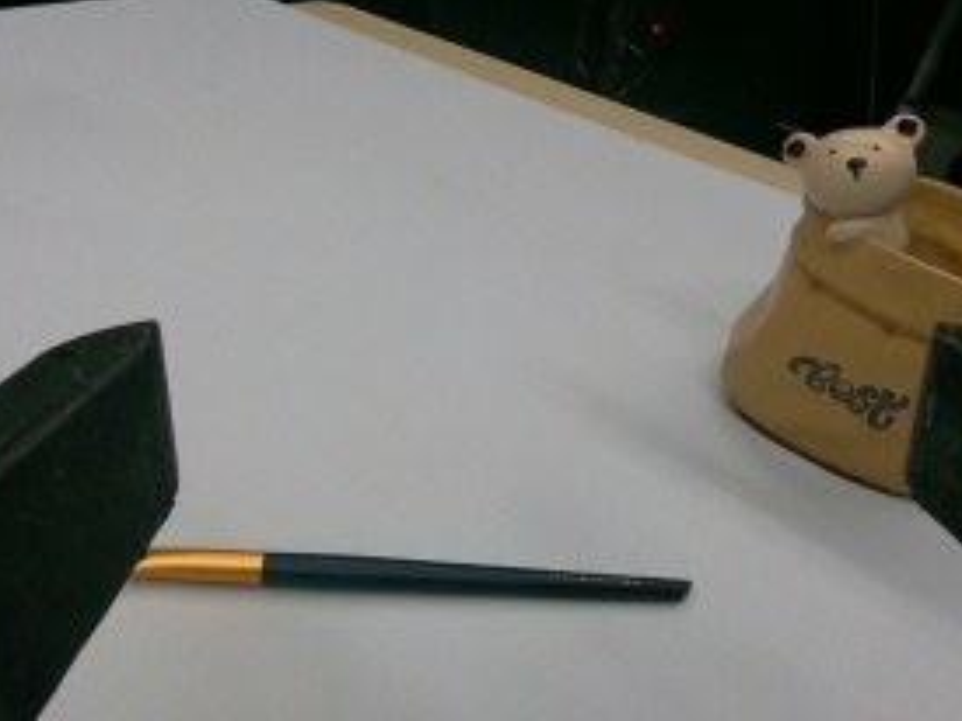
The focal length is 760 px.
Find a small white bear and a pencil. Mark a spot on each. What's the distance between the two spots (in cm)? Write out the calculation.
Small white bear: pixel (858, 162), depth ≈ 19.8 cm
Pencil: pixel (309, 572), depth ≈ 18.5 cm
Gap across the image ≈ 17.4 cm
Depth gap = 19.8 - 18.5 = 1.3 cm
Straight-line distance = √(gap across the image² + depth gap²) = √(17.4² + 1.3²) = 17.4 cm
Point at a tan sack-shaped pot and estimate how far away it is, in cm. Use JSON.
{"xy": [827, 344], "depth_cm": 22.2}
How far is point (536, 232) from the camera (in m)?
0.350
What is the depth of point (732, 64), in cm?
192.5
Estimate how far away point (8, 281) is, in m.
0.276
